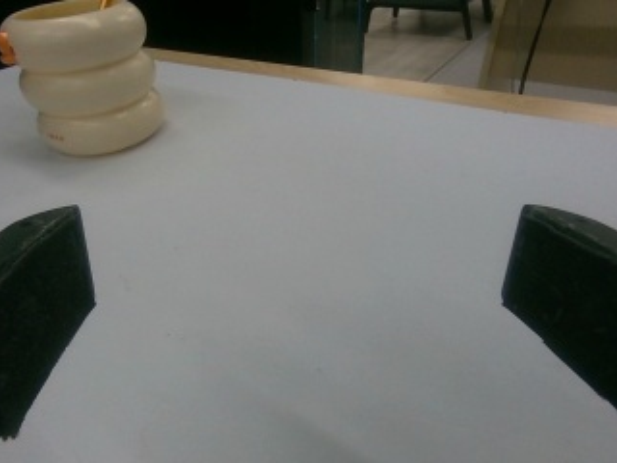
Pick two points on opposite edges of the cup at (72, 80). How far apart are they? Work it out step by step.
Real size ≈ 9.6 cm
Edge pixels: (22, 91), (152, 63)
Size in the image = √((152 − 22)² + (91 − 63)²) = 133 px
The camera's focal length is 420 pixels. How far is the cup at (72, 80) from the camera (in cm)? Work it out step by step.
Depth = focal length × real size ÷ size in the image = 420 × 9.6 ÷ 133 = 30.3 cm
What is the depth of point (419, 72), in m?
2.484
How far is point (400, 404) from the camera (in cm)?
15.0
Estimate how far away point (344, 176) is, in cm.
27.7
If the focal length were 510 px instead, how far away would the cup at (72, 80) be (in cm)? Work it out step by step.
Depth = focal length × real size ÷ size in the image = 510 × 9.6 ÷ 133 = 36.8 cm
